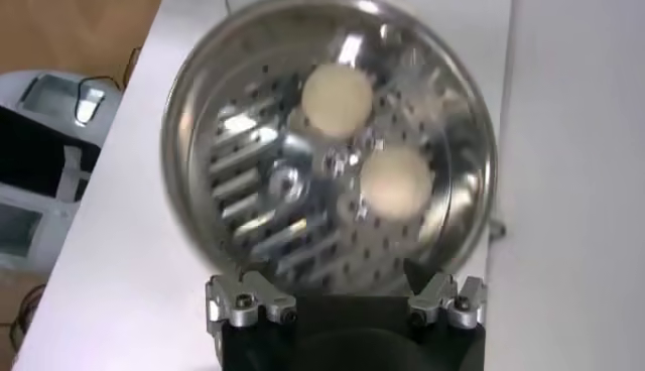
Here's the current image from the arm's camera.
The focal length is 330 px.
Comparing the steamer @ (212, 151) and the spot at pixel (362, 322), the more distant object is the steamer @ (212, 151).
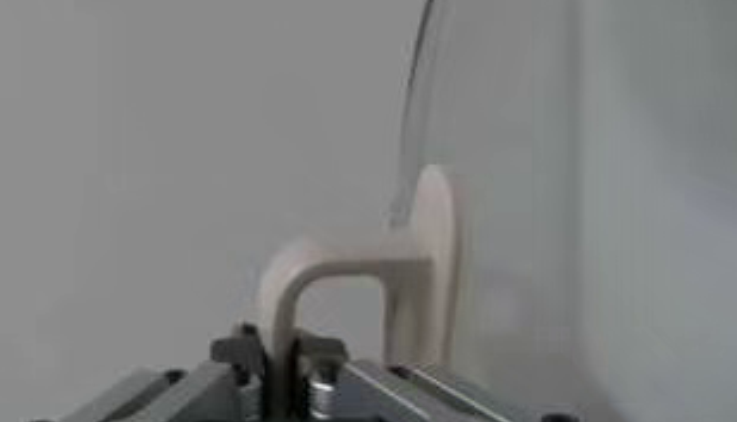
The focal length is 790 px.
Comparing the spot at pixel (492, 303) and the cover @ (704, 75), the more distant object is the spot at pixel (492, 303).
